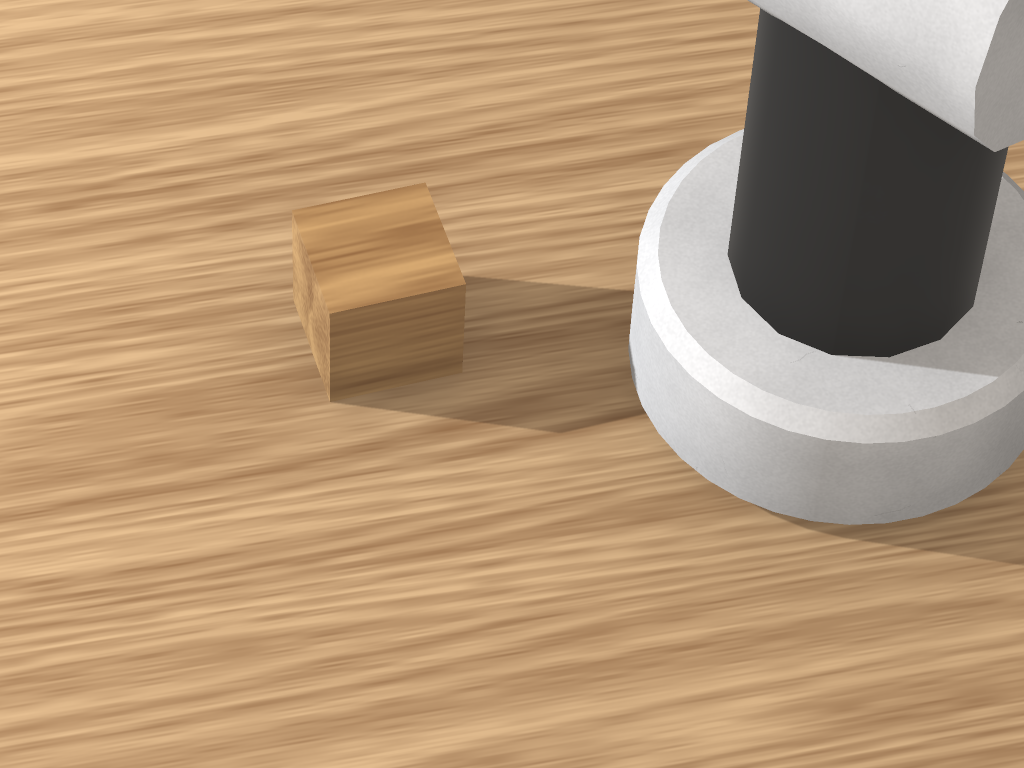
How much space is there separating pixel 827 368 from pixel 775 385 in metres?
0.012

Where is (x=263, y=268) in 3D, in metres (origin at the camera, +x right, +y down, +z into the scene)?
(-0.053, -0.025, 0.751)

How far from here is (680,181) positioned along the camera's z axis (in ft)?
2.377

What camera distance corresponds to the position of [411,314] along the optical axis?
715 millimetres

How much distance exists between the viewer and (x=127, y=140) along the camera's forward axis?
77.3 centimetres

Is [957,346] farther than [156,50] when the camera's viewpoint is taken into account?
No

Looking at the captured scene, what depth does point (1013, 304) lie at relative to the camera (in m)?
0.707

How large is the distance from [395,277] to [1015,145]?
0.511ft

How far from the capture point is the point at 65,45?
2.591 ft

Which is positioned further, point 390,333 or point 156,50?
point 156,50

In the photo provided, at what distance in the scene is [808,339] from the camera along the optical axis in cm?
69.7

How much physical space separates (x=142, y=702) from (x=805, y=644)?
131 millimetres

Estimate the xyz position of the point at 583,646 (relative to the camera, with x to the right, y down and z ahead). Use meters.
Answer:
(0.014, 0.052, 0.693)

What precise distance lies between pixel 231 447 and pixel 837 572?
127 millimetres

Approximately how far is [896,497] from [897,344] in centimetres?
3.2

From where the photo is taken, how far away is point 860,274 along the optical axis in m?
0.677

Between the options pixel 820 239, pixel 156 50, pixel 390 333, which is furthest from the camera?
pixel 156 50

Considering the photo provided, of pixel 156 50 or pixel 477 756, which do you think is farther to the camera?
pixel 156 50

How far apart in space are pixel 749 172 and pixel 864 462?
6.2 cm

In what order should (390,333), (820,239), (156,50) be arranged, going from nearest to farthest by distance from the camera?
1. (820,239)
2. (390,333)
3. (156,50)

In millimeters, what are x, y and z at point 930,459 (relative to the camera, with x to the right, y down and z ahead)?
(83, 15, 696)

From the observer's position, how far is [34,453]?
28.26 inches

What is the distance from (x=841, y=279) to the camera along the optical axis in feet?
2.228
